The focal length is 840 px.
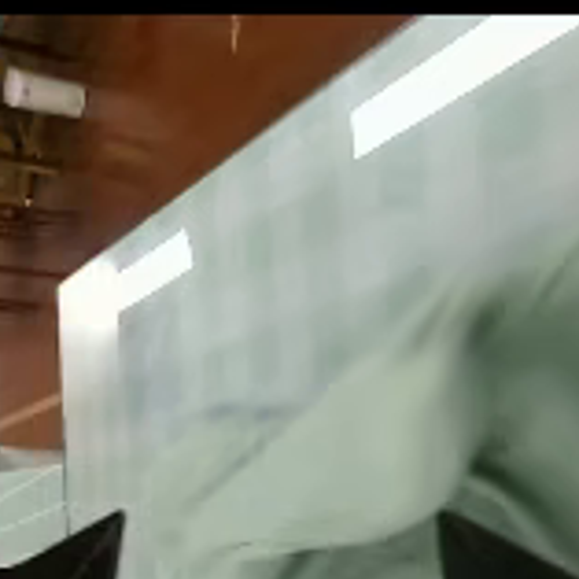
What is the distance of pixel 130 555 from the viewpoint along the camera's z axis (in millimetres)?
717

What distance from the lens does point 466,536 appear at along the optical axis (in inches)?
6.86

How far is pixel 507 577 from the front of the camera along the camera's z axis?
0.500 ft

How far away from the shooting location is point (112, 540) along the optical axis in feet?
0.57

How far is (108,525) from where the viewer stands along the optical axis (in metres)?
0.18
